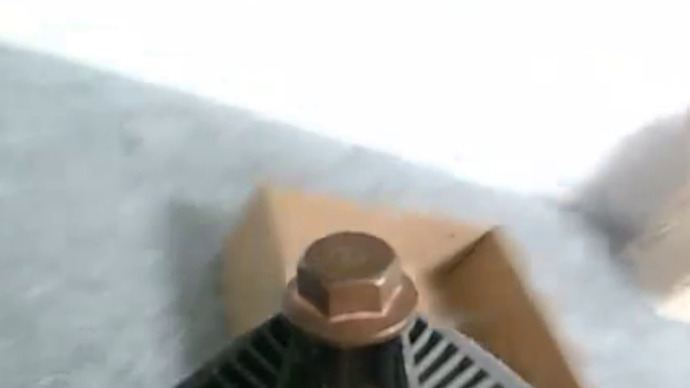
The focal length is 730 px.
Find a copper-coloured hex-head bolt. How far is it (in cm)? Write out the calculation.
Location: (349, 293)
Endpoints: (301, 262), (408, 320)
Span in pixels = sqrt((408 - 301)^2 + (320 - 262)^2) = 122 px
Real span: about 1.9 cm
Depth = focal length * real span / span in pixels = 730 * 1.9 / 122 = 11.4 cm
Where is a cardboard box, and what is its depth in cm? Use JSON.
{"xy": [471, 283], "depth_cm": 43.9}
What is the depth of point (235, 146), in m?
0.454
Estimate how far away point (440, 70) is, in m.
0.517
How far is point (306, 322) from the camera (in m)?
0.116
